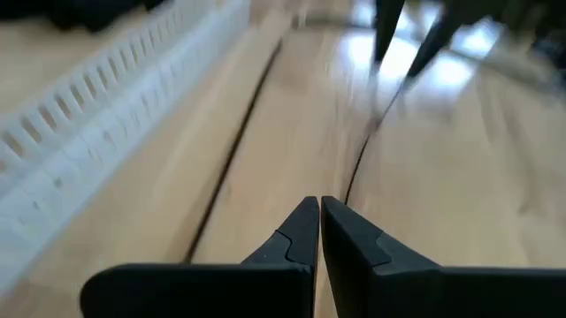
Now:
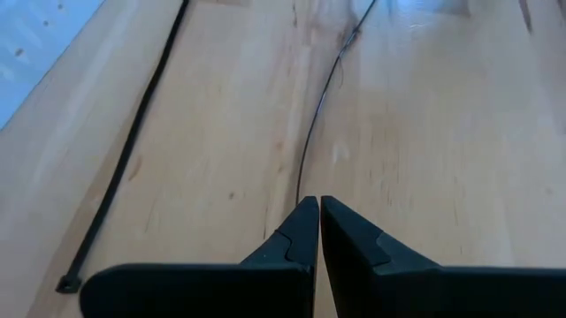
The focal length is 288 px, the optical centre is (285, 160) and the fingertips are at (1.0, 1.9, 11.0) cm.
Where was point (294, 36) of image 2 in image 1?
[336, 120]
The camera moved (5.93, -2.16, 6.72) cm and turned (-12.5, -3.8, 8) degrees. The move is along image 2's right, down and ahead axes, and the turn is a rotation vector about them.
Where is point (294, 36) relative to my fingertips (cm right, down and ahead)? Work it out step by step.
Same point in image 1: (336, 120)
Lens distortion: small
With the camera's turn undone = (336, 120) rotated by (12.5, 3.8, -8) degrees = (349, 43)
Disparity in x = 349 - 294 = 55 px
Pixels from centre = 349 - 285 = 64 px
Depth = (focal length · move right - pixels from centre · move ahead) / disparity = (288 · 5.93 - 64 · 6.72) / 55 = (1707.84 - 430.08) / 55 = 1277.76 / 55 = 23.2 cm
Right of the camera = (x - centre x) · depth / focal length = (294 - 285) · 23.2 / 288 = 0.7 cm
Down from the camera = (y - centre y) · depth / focal length = (36 - 160) · 23.2 / 288 = -10.0 cm
From the fingertips = (right, down, depth) - fingertips = (0.7, -10.0, 23.2) - (1.0, 1.9, 11.0) = (-0.3, -11.9, 12.2) cm
Between the fingers? no
